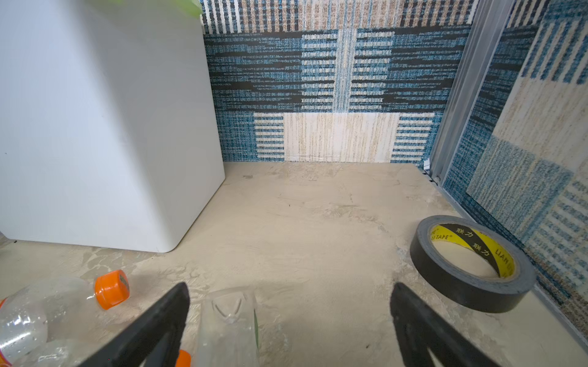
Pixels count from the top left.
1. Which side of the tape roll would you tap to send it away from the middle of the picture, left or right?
Left.
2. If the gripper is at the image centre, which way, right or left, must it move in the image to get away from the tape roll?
Left.
